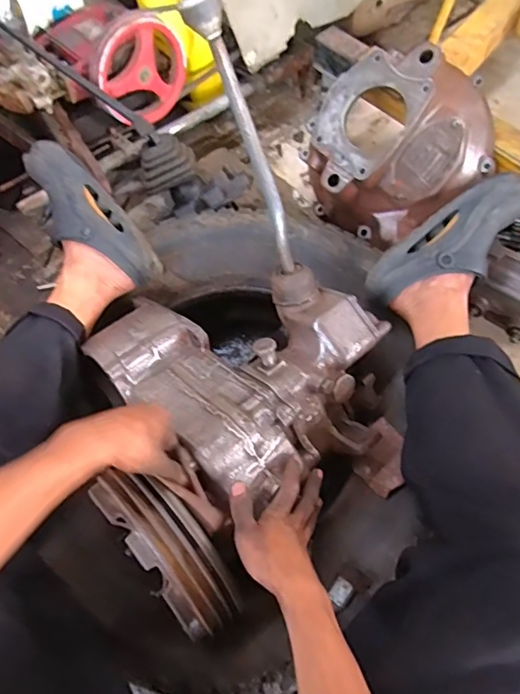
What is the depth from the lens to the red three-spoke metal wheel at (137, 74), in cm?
96.6
